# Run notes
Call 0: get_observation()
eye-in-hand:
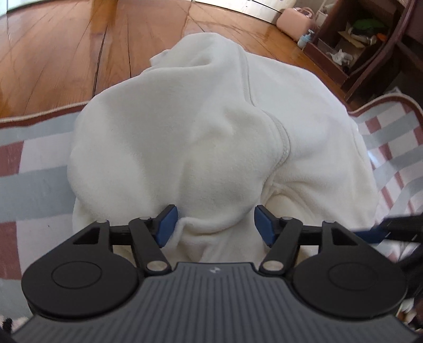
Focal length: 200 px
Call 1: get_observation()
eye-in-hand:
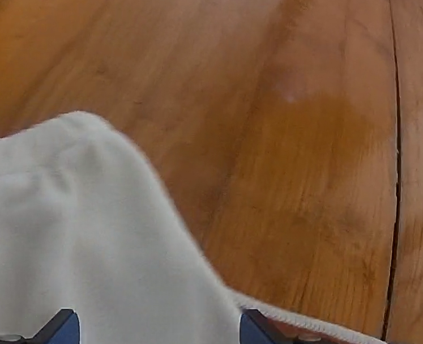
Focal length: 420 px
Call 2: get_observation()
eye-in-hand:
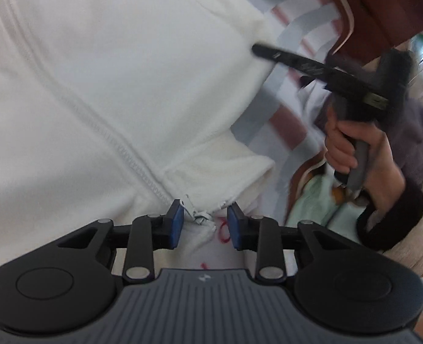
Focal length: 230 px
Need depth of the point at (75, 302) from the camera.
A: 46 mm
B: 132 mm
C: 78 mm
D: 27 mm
A
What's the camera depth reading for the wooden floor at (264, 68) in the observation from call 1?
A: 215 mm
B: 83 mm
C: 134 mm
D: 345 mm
D
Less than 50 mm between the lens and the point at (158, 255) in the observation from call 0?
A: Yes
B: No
B
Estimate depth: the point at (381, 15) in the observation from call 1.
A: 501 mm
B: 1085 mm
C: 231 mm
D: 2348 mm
A
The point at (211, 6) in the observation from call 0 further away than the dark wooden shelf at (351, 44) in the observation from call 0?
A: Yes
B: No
A
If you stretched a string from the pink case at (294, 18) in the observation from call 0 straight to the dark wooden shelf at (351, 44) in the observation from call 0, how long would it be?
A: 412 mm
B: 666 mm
A
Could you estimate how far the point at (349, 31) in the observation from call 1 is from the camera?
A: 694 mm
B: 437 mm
B
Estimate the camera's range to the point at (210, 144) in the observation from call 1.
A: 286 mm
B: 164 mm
A
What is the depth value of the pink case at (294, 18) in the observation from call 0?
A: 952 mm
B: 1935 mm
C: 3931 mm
A
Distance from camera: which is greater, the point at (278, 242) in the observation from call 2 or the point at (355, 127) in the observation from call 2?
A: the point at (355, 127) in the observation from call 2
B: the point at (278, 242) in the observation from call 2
A
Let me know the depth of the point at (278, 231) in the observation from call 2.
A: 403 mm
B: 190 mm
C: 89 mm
C
